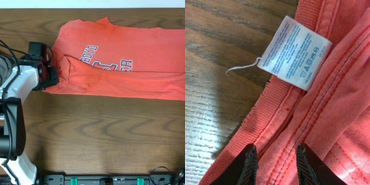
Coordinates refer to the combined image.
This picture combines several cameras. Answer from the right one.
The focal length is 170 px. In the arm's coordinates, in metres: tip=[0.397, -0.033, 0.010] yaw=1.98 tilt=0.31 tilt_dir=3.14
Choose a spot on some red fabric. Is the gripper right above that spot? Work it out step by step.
Red fabric: pixel (368, 102)
Where the gripper would land: (273, 143)
Offset right in the image ≈ 0.053 m
Offset up in the image ≈ 0.028 m
Image right, in the arm's axes = (cos(yaw), sin(yaw)) = (cos(1.98), sin(1.98)) = (-0.398, 0.917)
Image up, in the arm's axes = (-sin(yaw), cos(yaw)) = (-0.917, -0.398)
Move = offset right · image right + offset up · image up = 0.053 · (-0.398, 0.917) + 0.028 · (-0.917, -0.398) = (-0.047, 0.037) m
Target = tip + move = (0.397, -0.033) + (-0.047, 0.037) = (0.350, 0.004) m
Length of the move = √((-0.047)² + 0.037²) = 0.060 m
Lined up (within 0.02 m)? 0.060 ≥ 0.02, so no
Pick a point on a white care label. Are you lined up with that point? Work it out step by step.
White care label: pixel (294, 51)
Where the gripper would land: (273, 143)
Offset right in the image ≈ 0.013 m
Offset up in the image ≈ 0.057 m
Image right, in the arm's axes = (cos(yaw), sin(yaw)) = (cos(1.98), sin(1.98)) = (-0.398, 0.917)
Image up, in the arm's axes = (-sin(yaw), cos(yaw)) = (-0.917, -0.398)
Move = offset right · image right + offset up · image up = 0.013 · (-0.398, 0.917) + 0.057 · (-0.917, -0.398) = (-0.057, -0.011) m
Target = tip + move = (0.397, -0.033) + (-0.057, -0.011) = (0.340, -0.044) m
Length of the move = √((-0.057)² + (-0.011)²) = 0.058 m
Lined up (within 0.02 m)? 0.058 ≥ 0.02, so no
